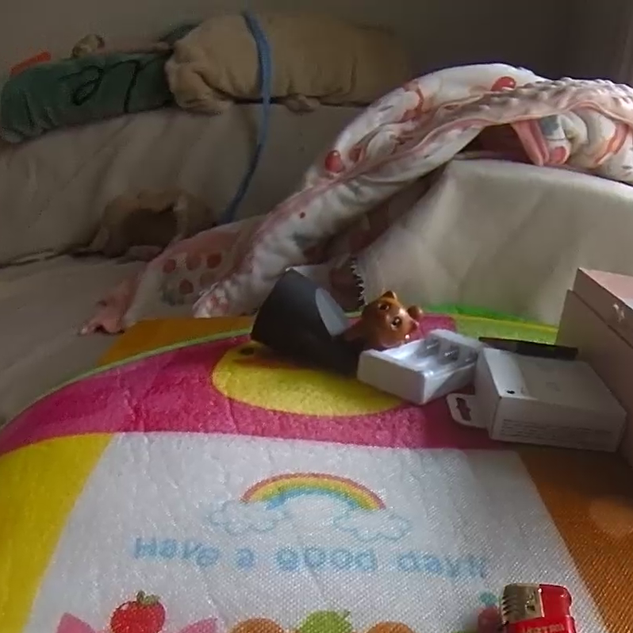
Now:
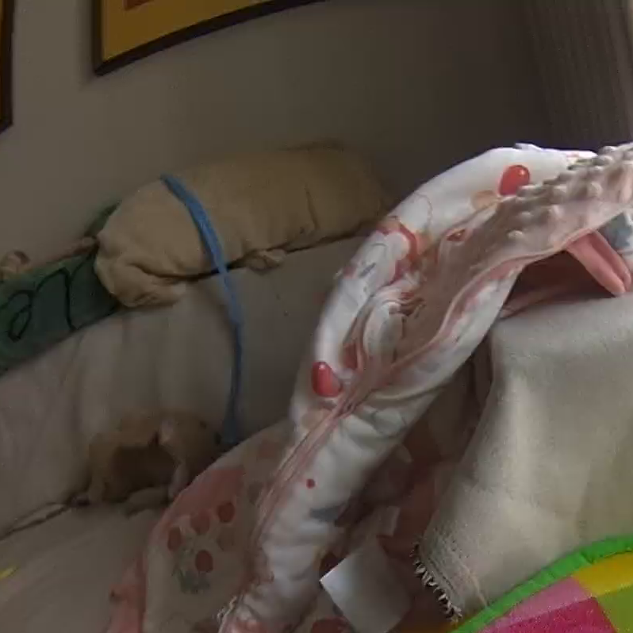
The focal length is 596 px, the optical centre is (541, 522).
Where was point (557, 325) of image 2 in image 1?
[488, 164]
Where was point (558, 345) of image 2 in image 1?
[483, 172]
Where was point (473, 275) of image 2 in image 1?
[449, 121]
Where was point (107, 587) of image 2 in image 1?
[96, 298]
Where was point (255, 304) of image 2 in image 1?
[280, 134]
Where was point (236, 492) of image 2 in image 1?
[227, 248]
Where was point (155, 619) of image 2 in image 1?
[136, 312]
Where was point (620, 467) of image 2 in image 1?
[498, 258]
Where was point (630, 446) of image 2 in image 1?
[508, 246]
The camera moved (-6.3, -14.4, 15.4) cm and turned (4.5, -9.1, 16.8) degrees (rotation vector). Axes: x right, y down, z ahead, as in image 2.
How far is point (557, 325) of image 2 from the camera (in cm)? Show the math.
Match in image 1: (488, 164)
Lens distortion: too large to triangulate
Estimated depth ≈ 31.0 cm
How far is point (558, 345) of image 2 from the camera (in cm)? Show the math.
Match in image 1: (483, 172)
Lens distortion: too large to triangulate
Estimated depth ≈ 29.6 cm
